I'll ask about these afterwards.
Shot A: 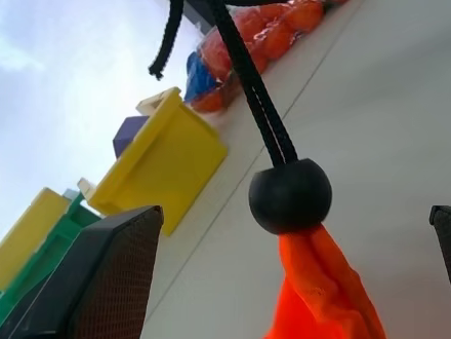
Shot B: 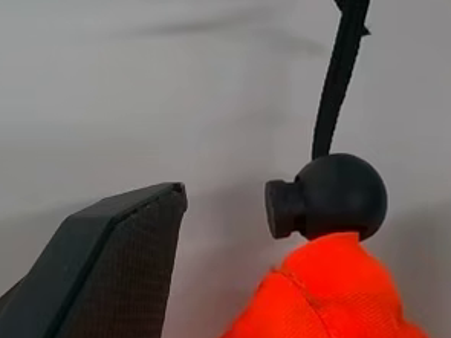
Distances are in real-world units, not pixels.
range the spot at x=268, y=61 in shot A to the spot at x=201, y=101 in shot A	8.6 centimeters.
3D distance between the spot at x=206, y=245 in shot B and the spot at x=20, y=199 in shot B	3.4 centimeters.
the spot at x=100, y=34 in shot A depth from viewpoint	74.6 centimeters.
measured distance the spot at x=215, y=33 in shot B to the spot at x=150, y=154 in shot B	3.2 centimeters.
